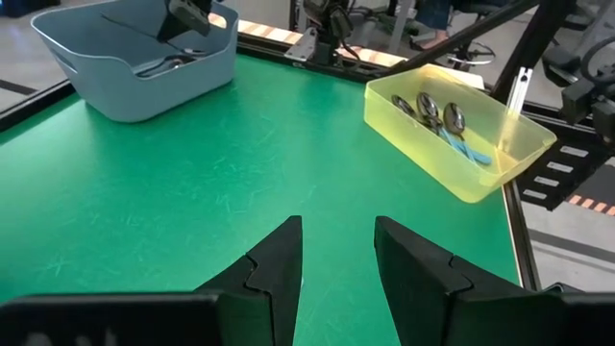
Tell me the distance between the camera and the surface at column 547, row 213. A rough figure will do.
Roughly 1603mm.
Tell me which of the surface at column 595, row 268 and the surface at column 22, row 111 sits nearer to the lens.
The surface at column 22, row 111.
Next: depth of the surface at column 55, row 37 minus depth of the surface at column 519, row 276. A rough figure will do.
Roughly 95mm.
Is the surface at column 219, row 226 nearer the camera than the surface at column 333, row 58, or is it the reverse?
The surface at column 219, row 226.
If you measured straight from the surface at column 333, row 58 to the surface at column 595, row 268 with a ruler, what would you get? A rough figure will do.
Roughly 1595mm.
